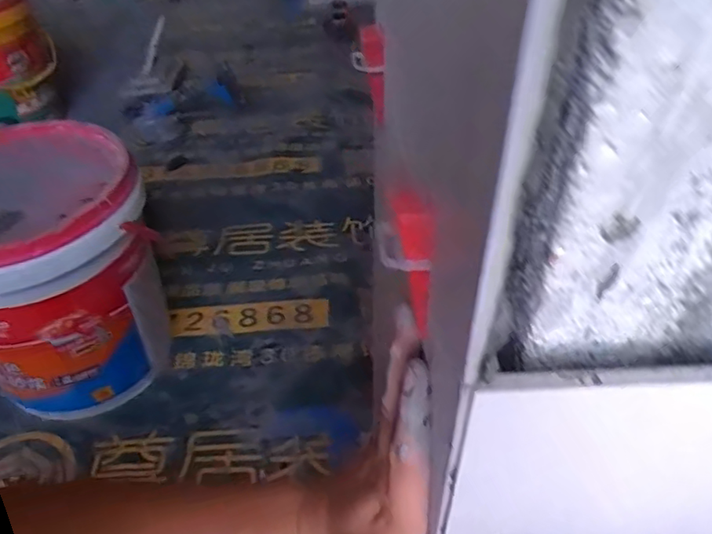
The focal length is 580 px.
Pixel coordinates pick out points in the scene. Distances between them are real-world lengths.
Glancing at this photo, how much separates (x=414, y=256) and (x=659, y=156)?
103 mm

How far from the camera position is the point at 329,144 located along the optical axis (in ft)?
4.683

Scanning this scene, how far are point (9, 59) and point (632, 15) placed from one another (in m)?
1.320

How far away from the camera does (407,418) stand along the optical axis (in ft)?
0.893

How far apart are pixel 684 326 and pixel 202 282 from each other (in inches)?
36.61

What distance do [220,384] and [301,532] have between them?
0.576m

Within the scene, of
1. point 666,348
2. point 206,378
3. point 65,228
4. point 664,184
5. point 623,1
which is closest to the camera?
point 623,1

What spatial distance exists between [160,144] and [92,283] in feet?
2.374

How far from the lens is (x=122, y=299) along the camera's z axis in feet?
2.496

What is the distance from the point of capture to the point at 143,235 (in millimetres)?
779

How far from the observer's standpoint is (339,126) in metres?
1.455

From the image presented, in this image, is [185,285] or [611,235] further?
[185,285]

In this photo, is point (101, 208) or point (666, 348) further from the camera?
point (101, 208)

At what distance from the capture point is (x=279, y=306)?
0.994 m

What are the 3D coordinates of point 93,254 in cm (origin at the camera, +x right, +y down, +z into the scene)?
(-31.4, -1.5, 67.6)

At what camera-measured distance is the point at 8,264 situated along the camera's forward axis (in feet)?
2.018

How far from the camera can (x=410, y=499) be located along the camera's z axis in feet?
0.937

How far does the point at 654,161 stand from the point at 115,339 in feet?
2.464

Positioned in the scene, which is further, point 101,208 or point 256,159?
point 256,159

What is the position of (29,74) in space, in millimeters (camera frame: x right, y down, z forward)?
(-710, -417, 1219)

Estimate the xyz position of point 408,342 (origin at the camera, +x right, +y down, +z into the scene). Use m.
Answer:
(0.025, 0.037, 0.285)

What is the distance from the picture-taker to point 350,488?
0.327 meters

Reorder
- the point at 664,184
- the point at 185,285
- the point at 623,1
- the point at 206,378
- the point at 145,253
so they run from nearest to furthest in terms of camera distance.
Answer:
the point at 623,1, the point at 664,184, the point at 145,253, the point at 206,378, the point at 185,285
